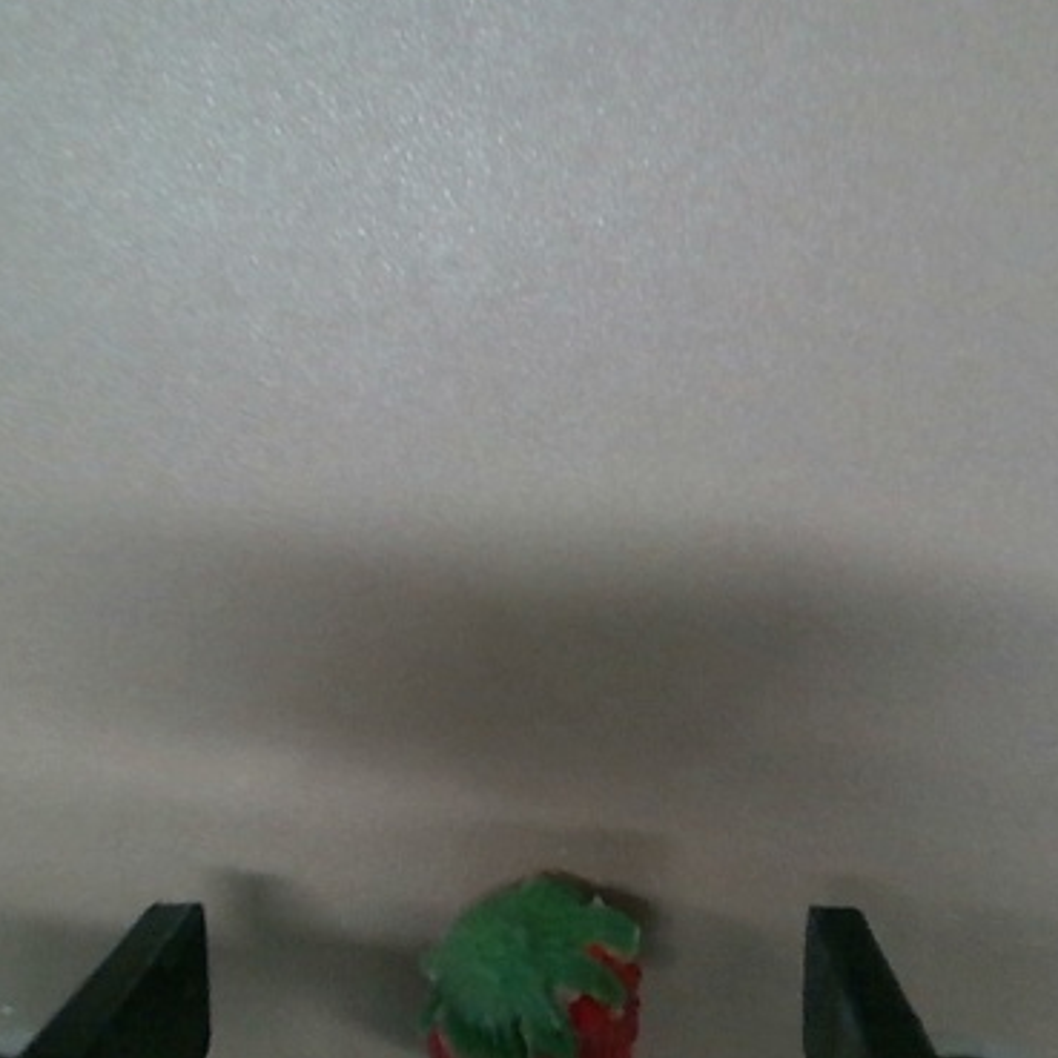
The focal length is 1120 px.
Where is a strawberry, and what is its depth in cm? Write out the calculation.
Pixel: (531, 1007)
Opposite edges: (431, 1003), (637, 1003)
Size in pixels = 637 - 431 = 206 px
True size ≈ 2.9 cm
Distance = focal length * true size / size in pixels = 1120 * 2.9 / 206 = 15.8 cm
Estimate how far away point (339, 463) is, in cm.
15.9
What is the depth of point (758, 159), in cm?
15.7
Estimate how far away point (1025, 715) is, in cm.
16.7
